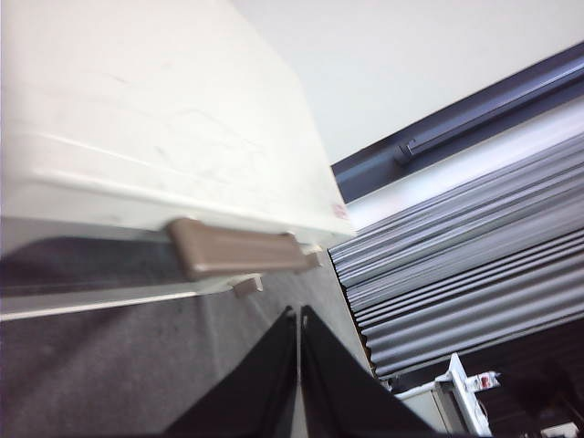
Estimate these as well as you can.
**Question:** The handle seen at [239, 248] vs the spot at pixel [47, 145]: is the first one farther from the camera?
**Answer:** Yes

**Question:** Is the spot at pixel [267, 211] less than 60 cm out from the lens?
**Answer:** Yes

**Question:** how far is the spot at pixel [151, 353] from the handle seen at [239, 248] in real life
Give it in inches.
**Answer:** That's roughly 9.2 in.

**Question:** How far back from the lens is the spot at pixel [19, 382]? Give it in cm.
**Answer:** 28.1 cm, roughly.

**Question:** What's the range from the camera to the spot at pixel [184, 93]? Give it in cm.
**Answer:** 20.7 cm from the camera.

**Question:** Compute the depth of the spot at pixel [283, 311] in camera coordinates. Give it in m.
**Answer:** 0.690 m or so.

